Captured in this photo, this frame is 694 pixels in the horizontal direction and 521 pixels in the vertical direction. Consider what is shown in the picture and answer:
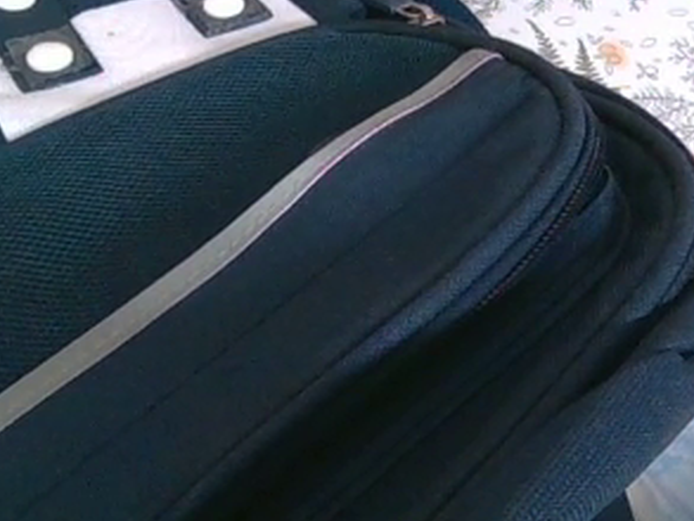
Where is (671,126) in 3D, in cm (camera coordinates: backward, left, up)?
(-44.0, -16.0, 6.6)

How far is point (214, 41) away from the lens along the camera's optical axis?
30.6 cm

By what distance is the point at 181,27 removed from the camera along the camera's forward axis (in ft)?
1.03

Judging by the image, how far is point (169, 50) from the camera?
0.30 m

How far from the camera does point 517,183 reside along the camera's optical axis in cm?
19.7

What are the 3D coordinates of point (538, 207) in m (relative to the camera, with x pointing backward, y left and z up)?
(-0.195, -0.041, 0.011)

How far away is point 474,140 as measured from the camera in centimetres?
20.7

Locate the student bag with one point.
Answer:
(140, 313)

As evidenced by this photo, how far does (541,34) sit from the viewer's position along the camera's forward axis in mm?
461

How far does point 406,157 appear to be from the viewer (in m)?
0.20

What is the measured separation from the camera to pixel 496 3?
1.538 ft
